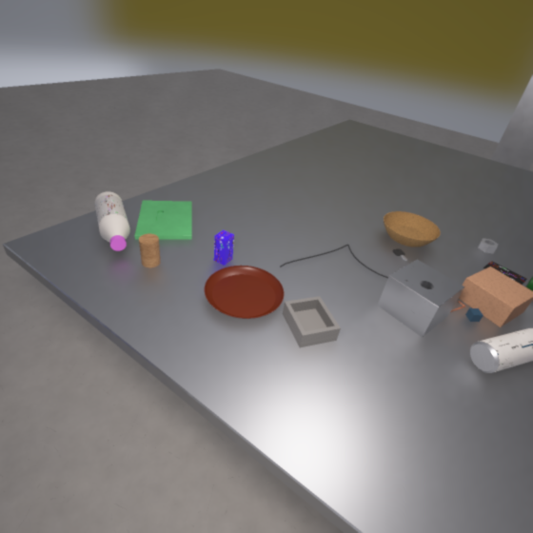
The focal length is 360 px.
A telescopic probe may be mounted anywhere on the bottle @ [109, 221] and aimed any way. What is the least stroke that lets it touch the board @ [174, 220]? 13 millimetres
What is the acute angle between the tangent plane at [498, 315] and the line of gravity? 0°
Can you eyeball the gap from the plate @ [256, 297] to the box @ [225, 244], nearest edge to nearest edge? 24 millimetres
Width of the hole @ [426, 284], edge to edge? 25 millimetres
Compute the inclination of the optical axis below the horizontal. 37°
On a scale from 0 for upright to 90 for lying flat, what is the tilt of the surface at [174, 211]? 90°
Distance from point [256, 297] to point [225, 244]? 131 millimetres
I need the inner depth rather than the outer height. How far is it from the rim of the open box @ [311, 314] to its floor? 24 millimetres
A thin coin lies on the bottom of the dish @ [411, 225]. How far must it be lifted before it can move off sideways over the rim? 31 millimetres
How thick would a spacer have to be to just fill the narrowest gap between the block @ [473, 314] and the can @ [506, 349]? 60 millimetres
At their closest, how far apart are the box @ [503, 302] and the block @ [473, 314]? 16 millimetres
